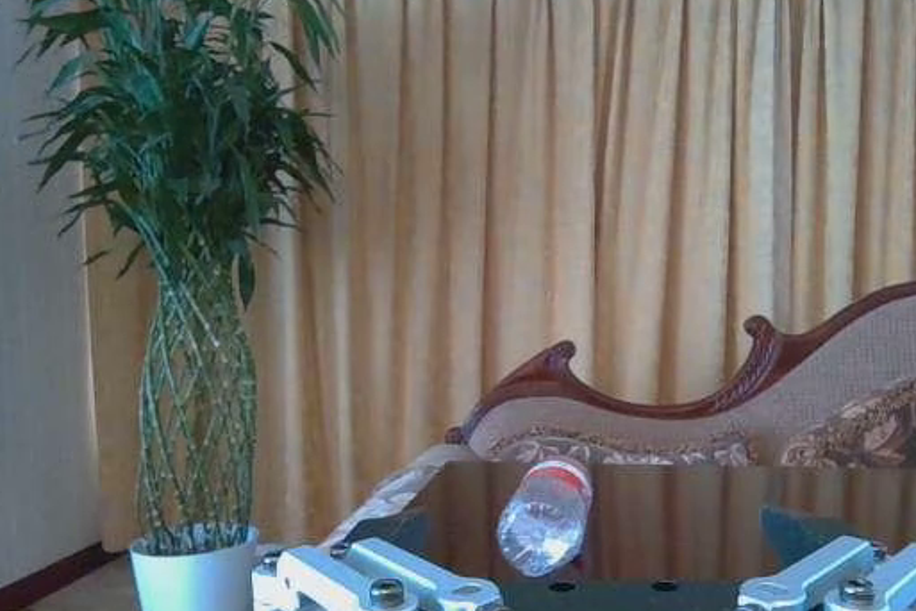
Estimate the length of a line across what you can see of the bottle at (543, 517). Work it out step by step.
True size ≈ 6.3 cm
Opposite edges: (503, 510), (585, 525)
Size in pixels = √((585 - 503)² + (525 - 510)²) = 83 px
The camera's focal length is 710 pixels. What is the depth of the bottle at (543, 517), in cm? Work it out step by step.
Depth = focal length × true size / size in pixels = 710 × 6.3 / 83 = 53.9 cm
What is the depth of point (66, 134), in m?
1.766
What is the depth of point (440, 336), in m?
2.590
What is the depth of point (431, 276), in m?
2.569
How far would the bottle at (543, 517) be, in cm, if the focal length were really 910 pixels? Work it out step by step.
Depth = focal length × true size / size in pixels = 910 × 6.3 / 83 = 69.1 cm
